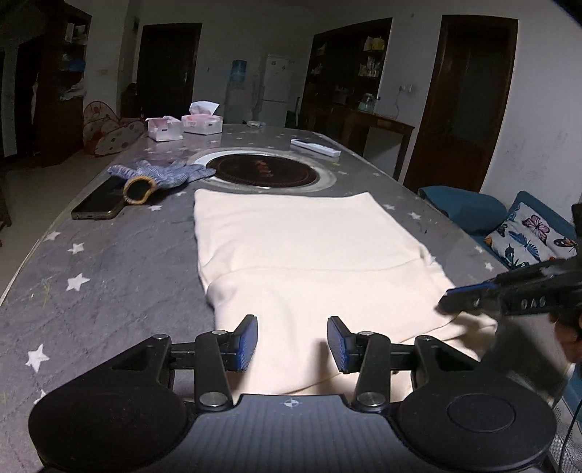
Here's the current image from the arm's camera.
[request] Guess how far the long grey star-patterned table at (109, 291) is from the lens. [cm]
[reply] 20
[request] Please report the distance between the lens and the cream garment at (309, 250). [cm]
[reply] 29
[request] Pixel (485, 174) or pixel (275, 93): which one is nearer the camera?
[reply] pixel (485, 174)
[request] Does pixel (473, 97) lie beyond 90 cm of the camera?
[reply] yes
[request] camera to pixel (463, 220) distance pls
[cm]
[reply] 117
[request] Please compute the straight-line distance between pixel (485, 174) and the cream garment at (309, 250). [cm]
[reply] 208
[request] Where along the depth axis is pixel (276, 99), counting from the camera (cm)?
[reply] 399
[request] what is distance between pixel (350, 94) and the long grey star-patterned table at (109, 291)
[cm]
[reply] 390
